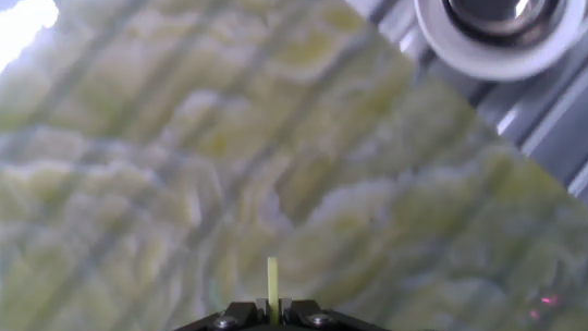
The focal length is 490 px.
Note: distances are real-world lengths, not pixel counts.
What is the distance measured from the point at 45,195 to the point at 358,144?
0.193m

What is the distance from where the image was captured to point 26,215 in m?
0.295

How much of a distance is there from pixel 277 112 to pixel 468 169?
4.82 inches

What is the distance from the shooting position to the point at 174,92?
299 millimetres

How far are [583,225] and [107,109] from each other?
0.300 metres

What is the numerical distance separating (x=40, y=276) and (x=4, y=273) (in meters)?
0.022

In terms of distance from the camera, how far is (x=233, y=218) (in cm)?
30.0

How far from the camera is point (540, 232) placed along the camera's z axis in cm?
30.7

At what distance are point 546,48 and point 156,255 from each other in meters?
0.261

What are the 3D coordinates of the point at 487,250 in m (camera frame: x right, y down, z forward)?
(0.119, 0.053, 0.306)

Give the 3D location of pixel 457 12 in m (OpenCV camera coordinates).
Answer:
(0.095, -0.089, 0.292)

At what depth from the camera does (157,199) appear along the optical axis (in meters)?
0.298

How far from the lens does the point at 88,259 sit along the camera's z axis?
296 mm

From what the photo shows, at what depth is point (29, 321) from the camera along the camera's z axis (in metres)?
0.294

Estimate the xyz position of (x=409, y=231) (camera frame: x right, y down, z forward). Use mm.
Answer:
(71, 40, 303)

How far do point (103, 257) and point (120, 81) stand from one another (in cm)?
10.8

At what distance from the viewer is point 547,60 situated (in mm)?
290

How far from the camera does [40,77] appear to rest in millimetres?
296
